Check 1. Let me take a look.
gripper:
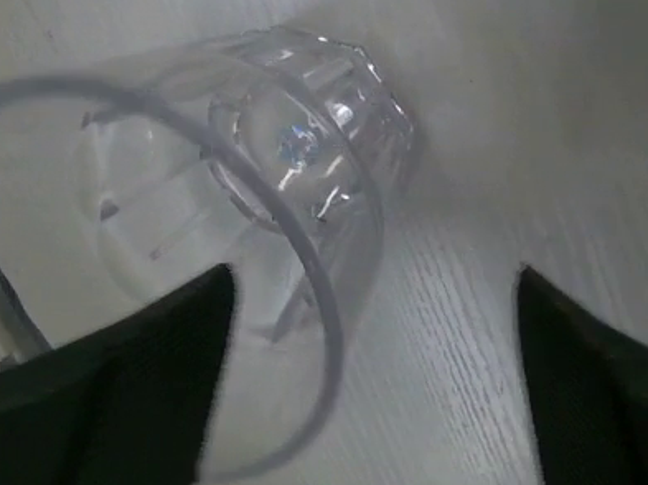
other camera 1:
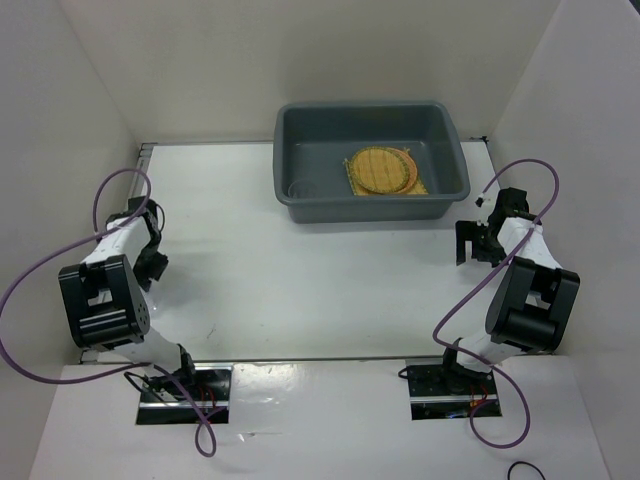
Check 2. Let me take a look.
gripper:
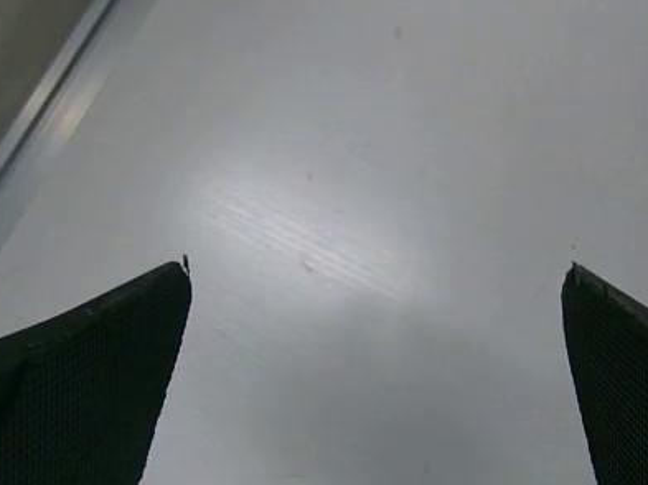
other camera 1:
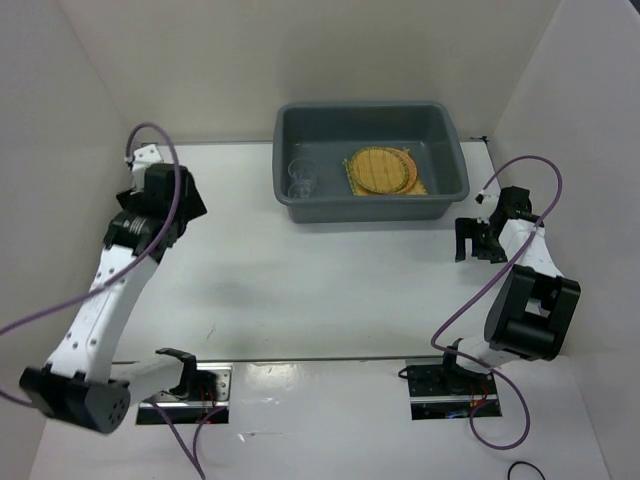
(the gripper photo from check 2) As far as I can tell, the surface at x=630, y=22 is 41cm from the camera.
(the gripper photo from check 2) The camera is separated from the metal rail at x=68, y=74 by 45cm.
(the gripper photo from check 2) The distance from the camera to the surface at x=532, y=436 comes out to 39cm.
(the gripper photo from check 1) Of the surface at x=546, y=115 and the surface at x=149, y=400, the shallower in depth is the surface at x=149, y=400.
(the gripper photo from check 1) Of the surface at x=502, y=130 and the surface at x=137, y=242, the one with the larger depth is the surface at x=137, y=242.
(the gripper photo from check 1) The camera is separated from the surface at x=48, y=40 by 21cm.
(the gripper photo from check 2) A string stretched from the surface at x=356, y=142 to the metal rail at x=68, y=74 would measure 20cm.
